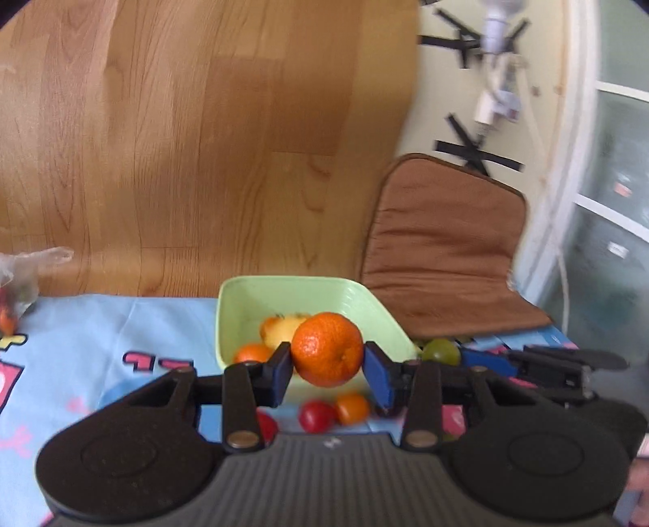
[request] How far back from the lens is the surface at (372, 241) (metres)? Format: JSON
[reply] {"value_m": 0.452}
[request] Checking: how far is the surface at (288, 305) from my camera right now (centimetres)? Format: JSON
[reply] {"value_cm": 35.7}
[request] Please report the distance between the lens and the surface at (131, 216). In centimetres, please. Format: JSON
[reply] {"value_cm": 33.5}
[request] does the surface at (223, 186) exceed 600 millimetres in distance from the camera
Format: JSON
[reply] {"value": false}
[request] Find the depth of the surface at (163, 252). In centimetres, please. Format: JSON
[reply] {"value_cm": 37.6}
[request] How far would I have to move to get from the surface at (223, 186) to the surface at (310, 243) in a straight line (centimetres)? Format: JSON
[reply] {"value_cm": 15.2}
